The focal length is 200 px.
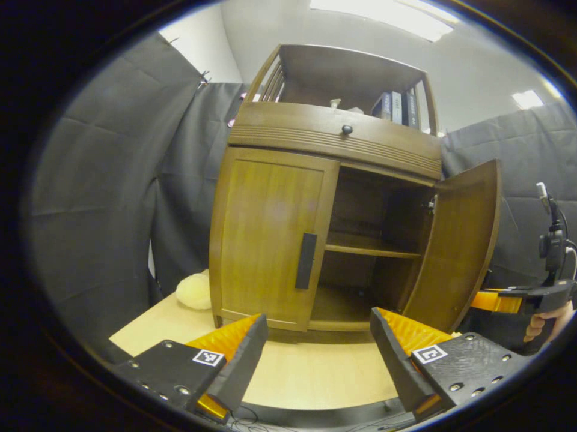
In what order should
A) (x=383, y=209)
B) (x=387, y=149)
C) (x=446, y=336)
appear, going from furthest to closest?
(x=383, y=209) > (x=387, y=149) > (x=446, y=336)

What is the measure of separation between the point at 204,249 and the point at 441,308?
1.066 metres

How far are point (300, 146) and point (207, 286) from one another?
590 mm

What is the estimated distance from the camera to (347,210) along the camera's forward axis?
0.786 m

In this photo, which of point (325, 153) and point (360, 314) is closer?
point (325, 153)

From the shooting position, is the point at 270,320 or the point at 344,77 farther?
the point at 344,77

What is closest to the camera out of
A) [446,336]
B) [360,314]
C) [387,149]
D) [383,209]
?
[446,336]

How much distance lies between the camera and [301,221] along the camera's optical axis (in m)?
0.433

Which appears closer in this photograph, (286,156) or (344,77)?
(286,156)

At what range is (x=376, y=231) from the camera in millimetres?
778

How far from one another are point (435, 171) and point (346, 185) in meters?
0.414

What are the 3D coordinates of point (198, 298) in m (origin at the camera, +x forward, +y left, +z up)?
(0.575, 0.331, -0.327)

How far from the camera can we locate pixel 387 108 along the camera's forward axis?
0.532 m

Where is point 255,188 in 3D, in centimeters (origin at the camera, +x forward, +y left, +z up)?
(43.3, 7.7, 7.1)

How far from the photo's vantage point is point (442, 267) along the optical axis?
328 millimetres

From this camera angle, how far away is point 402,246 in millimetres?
547

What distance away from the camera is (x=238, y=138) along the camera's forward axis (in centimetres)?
43.0

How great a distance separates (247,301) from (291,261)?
0.595 ft

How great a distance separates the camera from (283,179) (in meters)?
0.428

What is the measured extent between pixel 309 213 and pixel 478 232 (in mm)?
378

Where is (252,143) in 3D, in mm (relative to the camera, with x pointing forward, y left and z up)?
(428, 92, 198)

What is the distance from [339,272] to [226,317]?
0.538m

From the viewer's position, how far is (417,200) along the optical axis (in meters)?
0.501
